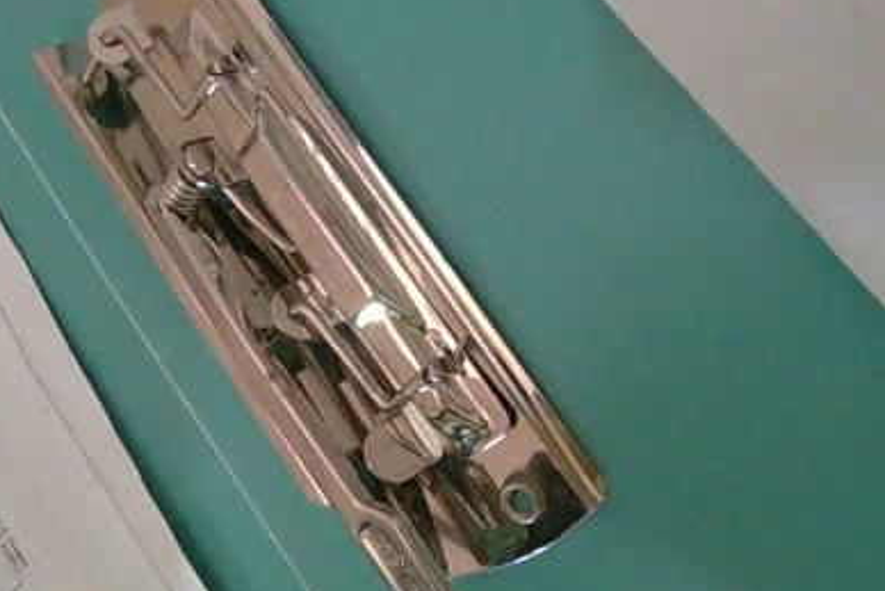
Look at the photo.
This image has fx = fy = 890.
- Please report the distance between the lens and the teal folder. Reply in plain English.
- Depth: 9.3 cm.
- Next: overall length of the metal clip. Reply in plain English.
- About 9.8 cm, I think.
